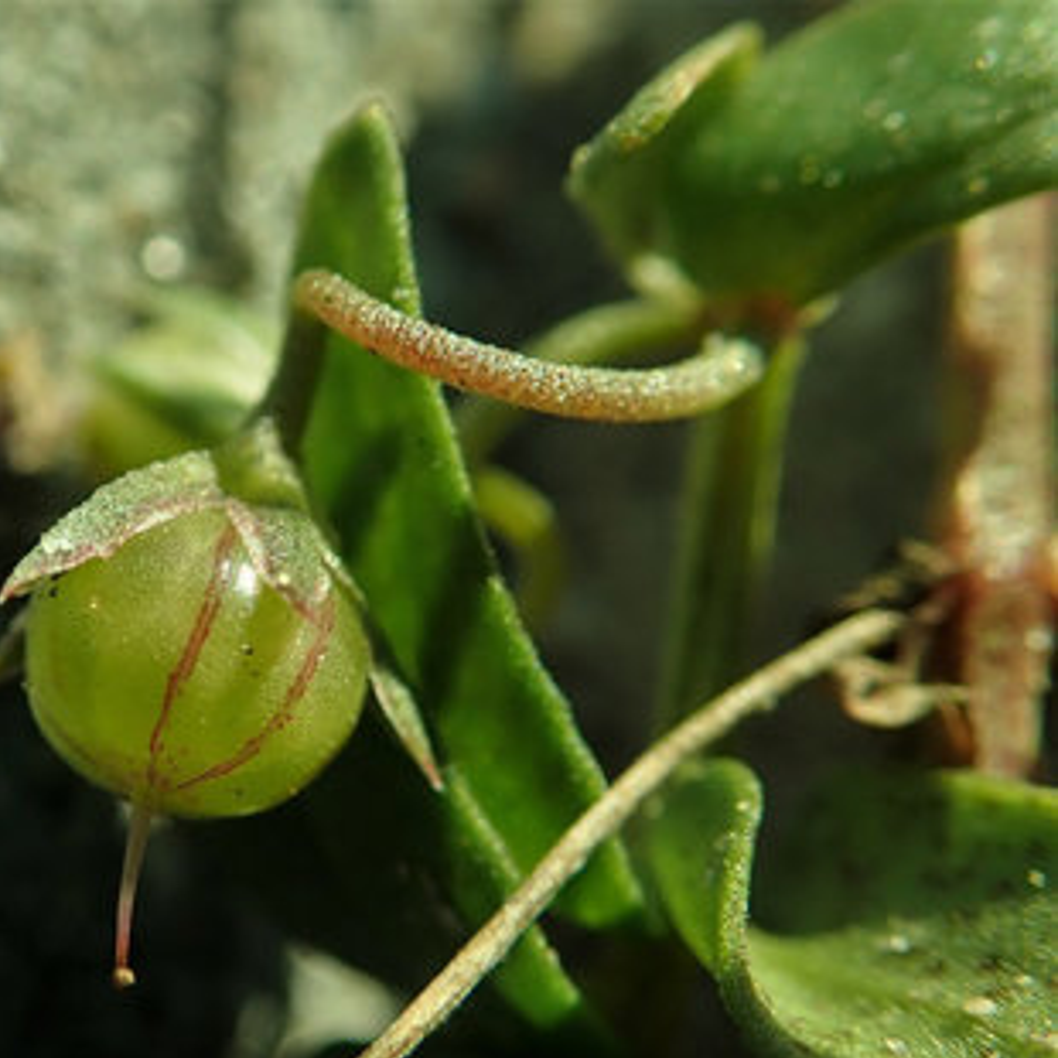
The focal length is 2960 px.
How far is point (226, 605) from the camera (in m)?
0.036
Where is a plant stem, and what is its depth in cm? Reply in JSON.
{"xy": [523, 370], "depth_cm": 3.6}
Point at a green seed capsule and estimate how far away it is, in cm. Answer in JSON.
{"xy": [196, 646], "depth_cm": 3.5}
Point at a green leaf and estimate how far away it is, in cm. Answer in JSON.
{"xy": [428, 616], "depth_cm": 3.8}
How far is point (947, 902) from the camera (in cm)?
3.9
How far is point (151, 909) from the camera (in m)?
0.046
